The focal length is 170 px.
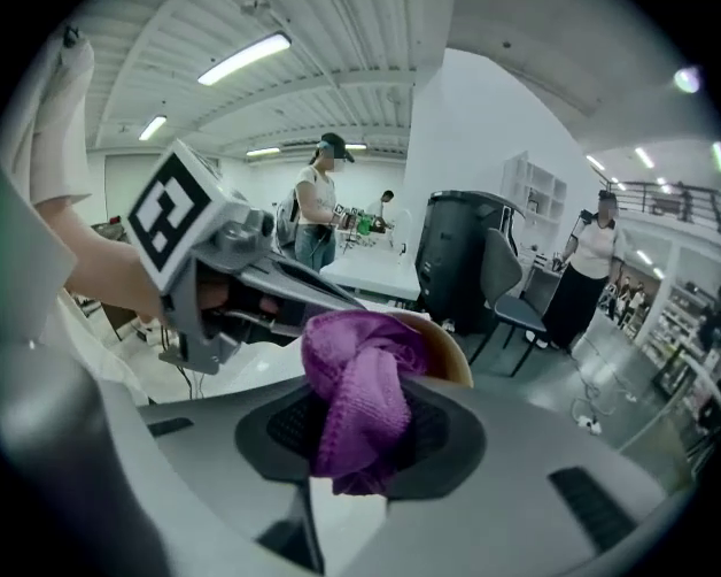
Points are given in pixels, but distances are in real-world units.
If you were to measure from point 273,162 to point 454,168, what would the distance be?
4.185 meters

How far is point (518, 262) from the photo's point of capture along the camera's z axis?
60.7cm

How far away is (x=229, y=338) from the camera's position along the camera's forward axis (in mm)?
109

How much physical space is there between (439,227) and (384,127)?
9.214ft

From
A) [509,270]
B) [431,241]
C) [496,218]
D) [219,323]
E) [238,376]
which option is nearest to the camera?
[219,323]

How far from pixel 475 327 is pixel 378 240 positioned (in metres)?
1.216

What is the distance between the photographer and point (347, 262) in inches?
35.57

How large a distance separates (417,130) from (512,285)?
1.397 meters

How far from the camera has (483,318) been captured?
3.743 feet

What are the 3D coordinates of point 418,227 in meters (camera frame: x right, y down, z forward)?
(0.500, -0.529, 1.393)

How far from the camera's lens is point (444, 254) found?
3.511 ft

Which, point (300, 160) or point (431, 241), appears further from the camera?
point (300, 160)

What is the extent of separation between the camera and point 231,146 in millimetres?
2649

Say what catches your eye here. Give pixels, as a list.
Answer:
- bowl [455, 353]
- cloth [362, 385]

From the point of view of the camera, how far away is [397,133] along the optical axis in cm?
246.8

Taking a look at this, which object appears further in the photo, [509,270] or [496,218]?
[496,218]

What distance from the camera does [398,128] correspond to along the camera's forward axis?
2.386 m

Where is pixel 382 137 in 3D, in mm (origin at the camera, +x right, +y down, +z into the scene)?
(418, -2856, 2612)
